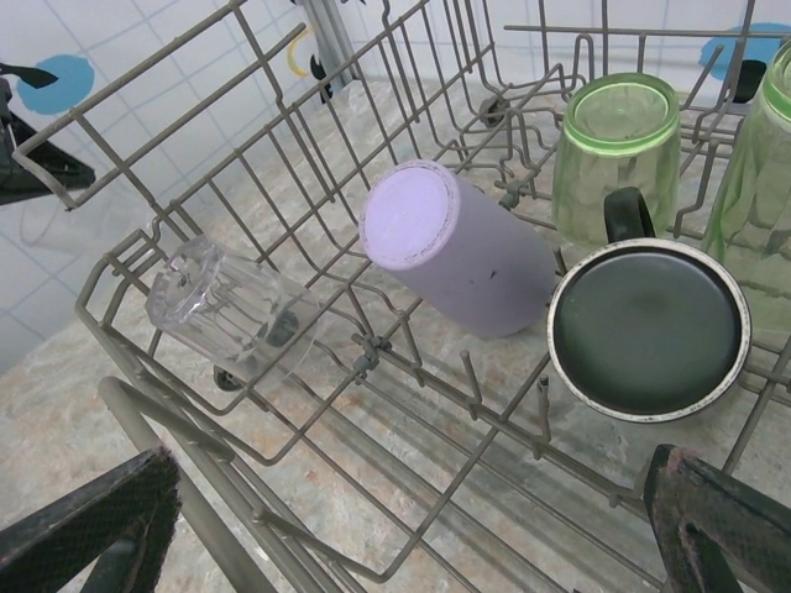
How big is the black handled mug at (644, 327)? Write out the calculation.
Physical size ≈ 7.8 cm
Edge pixels: (576, 265), (720, 396)
Size in pixels = √((720 - 576)² + (396 - 265)²) = 195 px
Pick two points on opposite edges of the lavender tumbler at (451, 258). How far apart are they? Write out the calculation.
Physical size ≈ 6.6 cm
Edge pixels: (423, 298), (494, 201)
Size in pixels = √((494 - 423)² + (298 - 201)²) = 120 px
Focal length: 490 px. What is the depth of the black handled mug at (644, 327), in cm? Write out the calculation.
Depth = focal length · physical size / size in pixels = 490 · 7.8 / 195 = 19.6 cm
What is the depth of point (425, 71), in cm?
71.8
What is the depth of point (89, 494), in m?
0.072
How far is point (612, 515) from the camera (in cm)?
26.9
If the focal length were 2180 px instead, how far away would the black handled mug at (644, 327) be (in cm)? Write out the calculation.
Depth = focal length · physical size / size in pixels = 2180 · 7.8 / 195 = 87.2 cm
